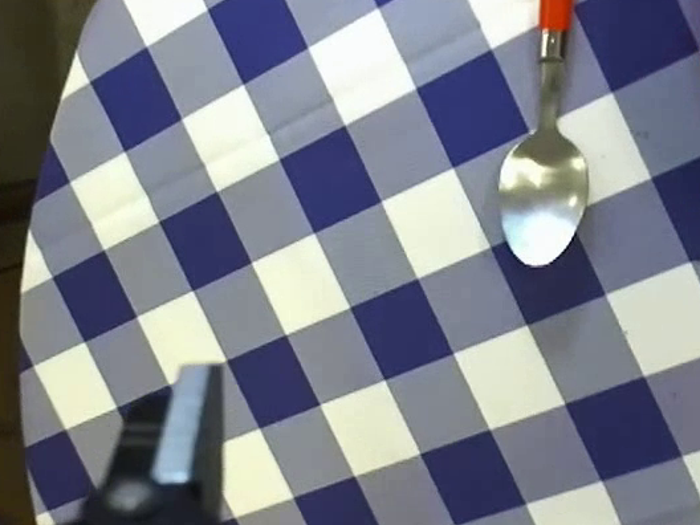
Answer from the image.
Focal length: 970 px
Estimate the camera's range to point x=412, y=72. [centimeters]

48.5 cm

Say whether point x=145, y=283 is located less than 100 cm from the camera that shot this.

yes

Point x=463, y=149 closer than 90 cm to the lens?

yes

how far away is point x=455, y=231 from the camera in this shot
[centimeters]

49.5 cm

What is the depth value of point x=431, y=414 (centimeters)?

51.9 cm

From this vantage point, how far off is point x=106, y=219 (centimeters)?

55.6 cm

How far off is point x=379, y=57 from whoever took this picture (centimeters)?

48.9 cm

